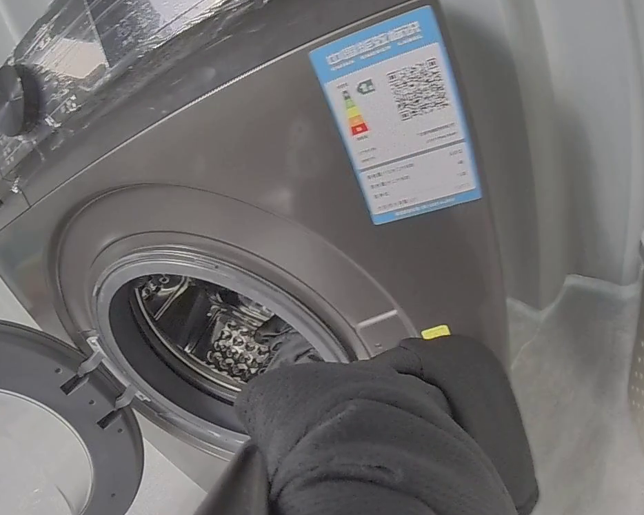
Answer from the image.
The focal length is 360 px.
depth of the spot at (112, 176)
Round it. roughly 24 cm
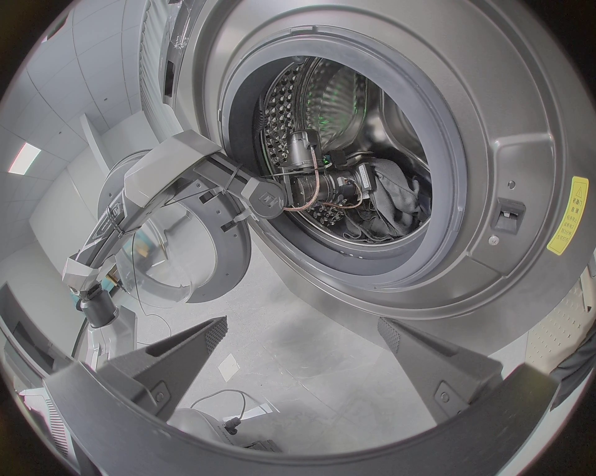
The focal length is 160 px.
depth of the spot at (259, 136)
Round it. roughly 25 cm
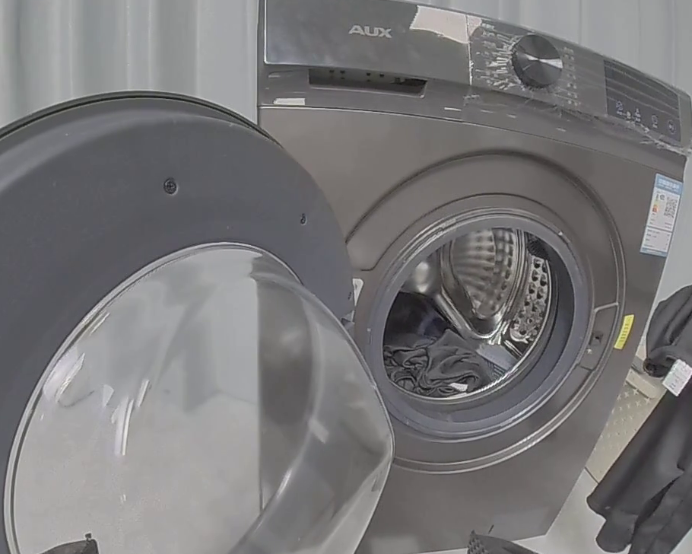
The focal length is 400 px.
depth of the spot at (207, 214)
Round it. roughly 21 cm
